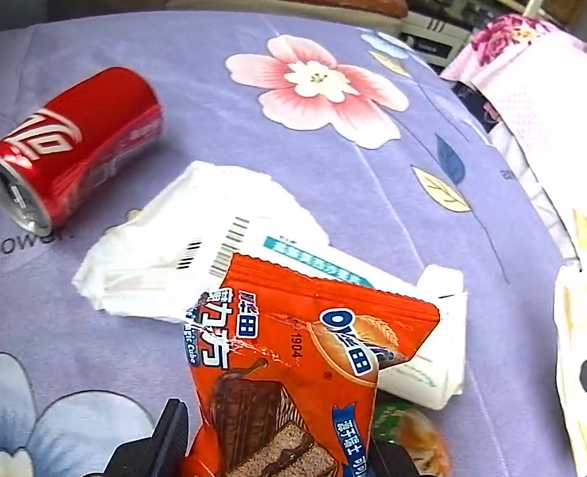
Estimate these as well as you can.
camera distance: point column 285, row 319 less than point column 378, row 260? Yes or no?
Yes.
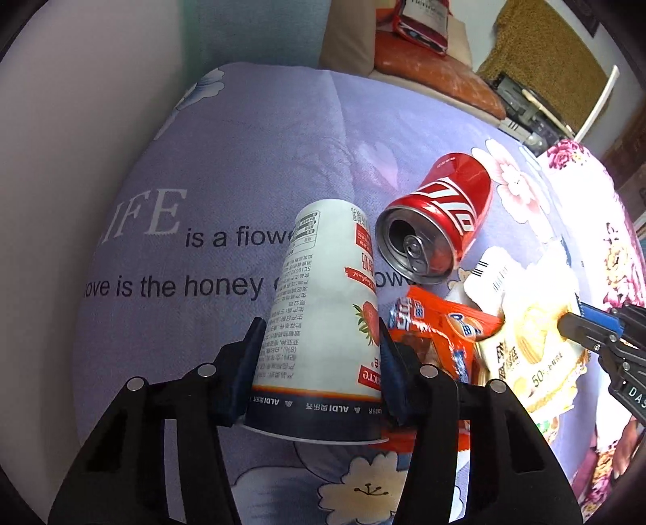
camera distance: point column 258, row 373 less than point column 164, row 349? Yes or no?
Yes.
